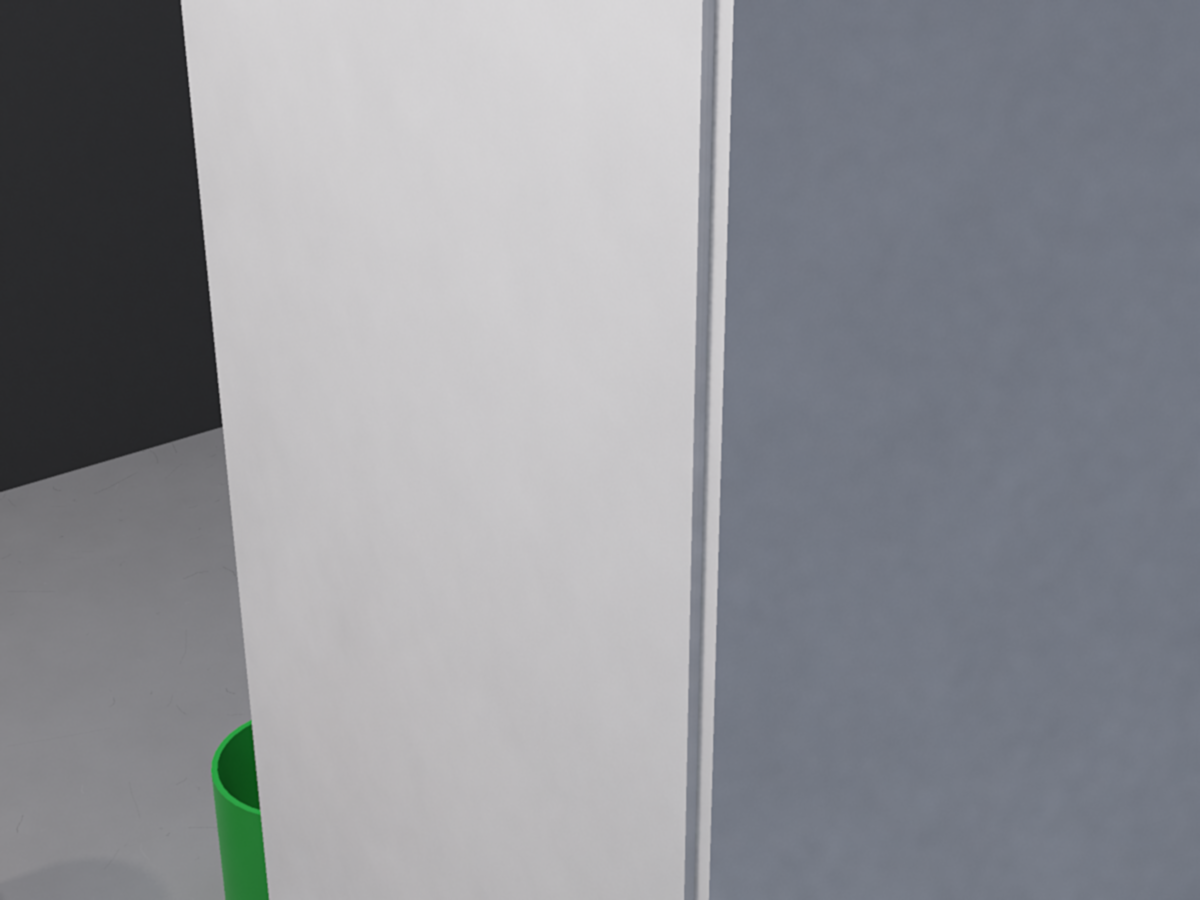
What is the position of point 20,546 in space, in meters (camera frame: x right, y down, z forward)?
(-0.377, 0.063, 1.493)

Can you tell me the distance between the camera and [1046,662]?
0.71 m

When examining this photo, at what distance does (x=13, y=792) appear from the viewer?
127.3cm

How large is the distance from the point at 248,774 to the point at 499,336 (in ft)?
1.84

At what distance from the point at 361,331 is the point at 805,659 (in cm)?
21.4

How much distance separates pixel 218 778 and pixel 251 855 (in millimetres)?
41

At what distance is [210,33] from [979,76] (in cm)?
34.2

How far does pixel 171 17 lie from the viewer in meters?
1.47

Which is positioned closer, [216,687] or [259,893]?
[259,893]

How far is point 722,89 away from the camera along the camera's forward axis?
0.55m

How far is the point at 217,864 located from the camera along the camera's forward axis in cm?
122.0

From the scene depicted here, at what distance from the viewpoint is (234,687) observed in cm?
135.8

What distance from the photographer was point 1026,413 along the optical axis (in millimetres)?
653

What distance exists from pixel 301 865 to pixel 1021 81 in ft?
1.80

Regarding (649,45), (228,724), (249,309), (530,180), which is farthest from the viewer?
(228,724)

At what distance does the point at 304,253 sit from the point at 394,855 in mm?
244

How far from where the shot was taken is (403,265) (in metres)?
0.73

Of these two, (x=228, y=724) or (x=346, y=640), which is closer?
(x=346, y=640)

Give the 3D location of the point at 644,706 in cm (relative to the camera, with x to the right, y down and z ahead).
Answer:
(1.3, 7.5, 66.7)

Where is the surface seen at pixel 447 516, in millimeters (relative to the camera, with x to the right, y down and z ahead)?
(-50, 22, 756)

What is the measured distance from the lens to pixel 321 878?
38.67 inches

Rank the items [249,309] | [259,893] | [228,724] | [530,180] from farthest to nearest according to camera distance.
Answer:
[228,724]
[259,893]
[249,309]
[530,180]
